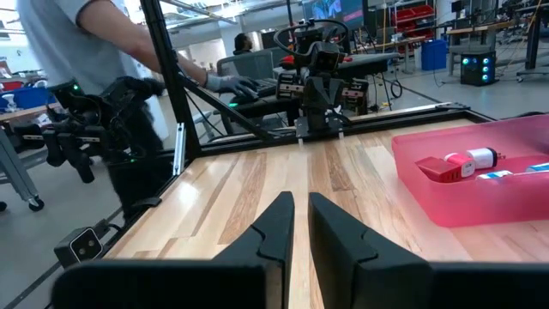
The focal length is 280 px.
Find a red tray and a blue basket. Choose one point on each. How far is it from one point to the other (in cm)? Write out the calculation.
Red tray: at (472, 202), depth: about 32.7 cm
Blue basket: at (433, 47), depth: about 531.3 cm
Difference in the image plane: about 355.5 cm
Depth difference = 531.3 - 32.7 = 498.6 cm
Distance = sqrt(difference in the image plane^2 + depth difference^2) = sqrt(355.5^2 + 498.6^2) = 612.4 cm
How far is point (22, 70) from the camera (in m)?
3.677
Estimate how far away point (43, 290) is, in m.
1.813
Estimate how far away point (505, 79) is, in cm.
446.6
